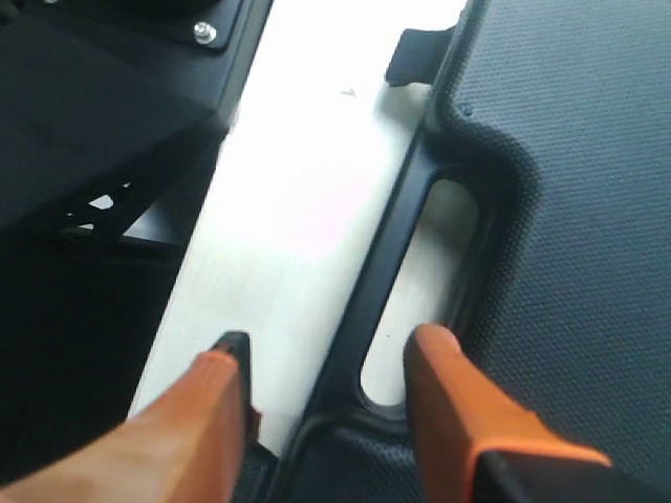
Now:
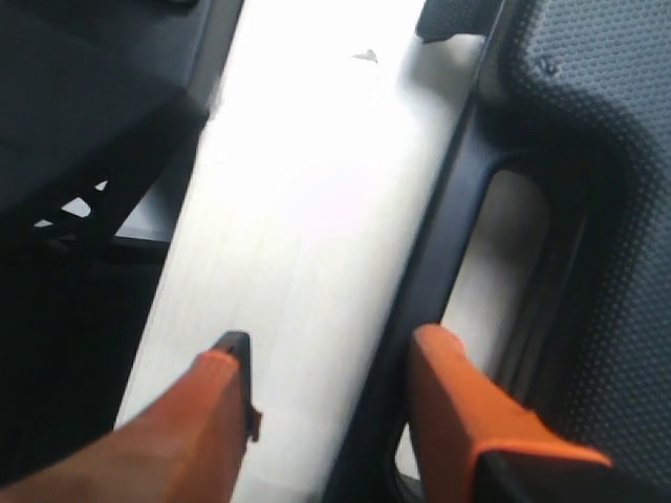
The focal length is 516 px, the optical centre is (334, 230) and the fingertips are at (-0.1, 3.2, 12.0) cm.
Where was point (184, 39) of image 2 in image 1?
[215, 74]
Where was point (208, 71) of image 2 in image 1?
[230, 98]
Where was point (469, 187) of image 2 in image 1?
[416, 191]
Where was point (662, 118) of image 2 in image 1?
[538, 147]
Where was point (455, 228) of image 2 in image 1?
[405, 220]
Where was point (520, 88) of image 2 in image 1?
[449, 123]
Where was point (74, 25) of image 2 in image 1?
[130, 58]
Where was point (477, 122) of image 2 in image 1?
[423, 144]
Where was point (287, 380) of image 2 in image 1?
[282, 329]
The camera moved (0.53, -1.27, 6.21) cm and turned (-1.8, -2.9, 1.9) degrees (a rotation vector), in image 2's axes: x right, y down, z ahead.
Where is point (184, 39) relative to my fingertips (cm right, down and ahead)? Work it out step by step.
In image 1: (215, 74)
Lens distortion: small
With the camera's turn undone = (215, 74) rotated by (1.8, 2.9, -1.9) degrees = (236, 62)
Disparity in x = 236 - 184 = 52 px
Pixels from centre = 236 - 334 = -98 px
Depth = (focal length · move right - pixels from centre · move ahead) / disparity = (516 · 0.53 - (-98) · 6.21) / 52 = (273.48 - (-608.58)) / 52 = 882.06 / 52 = 17.0 cm
Right of the camera = (x - centre x) · depth / focal length = (184 - 334) · 17.0 / 516 = -4.9 cm
Down from the camera = (y - centre y) · depth / focal length = (39 - 230) · 17.0 / 516 = -6.3 cm
From the fingertips = (right, down, depth) - fingertips = (-4.9, -6.3, 17.0) - (-0.1, 3.2, 12.0) = (-4.8, -9.5, 5.0) cm
Between the fingers? no
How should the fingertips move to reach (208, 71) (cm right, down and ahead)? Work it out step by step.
In image 1: (230, 98)
Lens distortion: small
With the camera's turn undone = (230, 98) rotated by (1.8, 2.9, -1.9) degrees = (252, 85)
Disparity in x = 252 - 208 = 44 px
Pixels from centre = 252 - 334 = -82 px
Depth = (focal length · move right - pixels from centre · move ahead) / disparity = (516 · 0.53 - (-82) · 6.21) / 44 = (273.48 - (-509.22)) / 44 = 782.7 / 44 = 17.8 cm
Right of the camera = (x - centre x) · depth / focal length = (208 - 334) · 17.8 / 516 = -4.3 cm
Down from the camera = (y - centre y) · depth / focal length = (71 - 230) · 17.8 / 516 = -5.5 cm
From the fingertips = (right, down, depth) - fingertips = (-4.3, -5.5, 17.8) - (-0.1, 3.2, 12.0) = (-4.2, -8.7, 5.8) cm
Between the fingers? no
